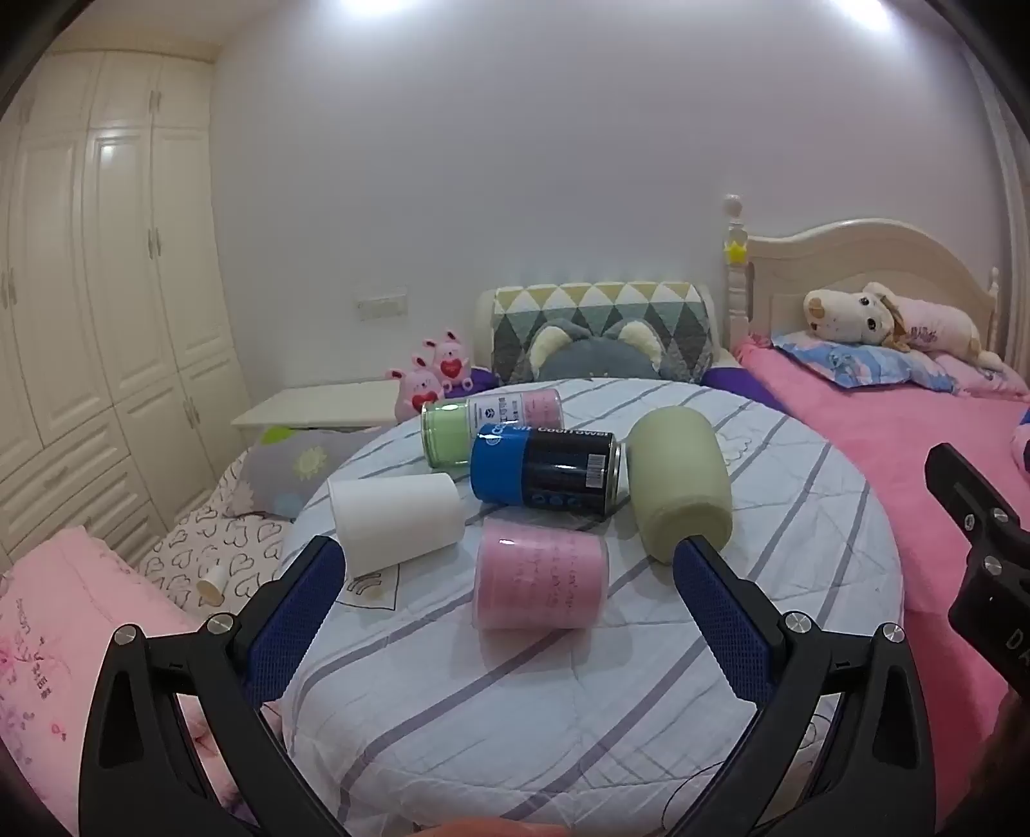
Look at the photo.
Estimate how far from the lens the striped cloth is. Give it in cm. Leave out the unit. 15.4
gripper aperture needed for the white cup at [391, 521]? Give it in cm. Leave out the unit. 5.7
What is the direct line distance between the striped cloth at [416, 722] and the white cup at [391, 521]? Give it in cm. Leave out the unit. 12.6
Which one is more distant from the lens: the white cup at [391, 521] or the pink cup at [538, 577]? white cup
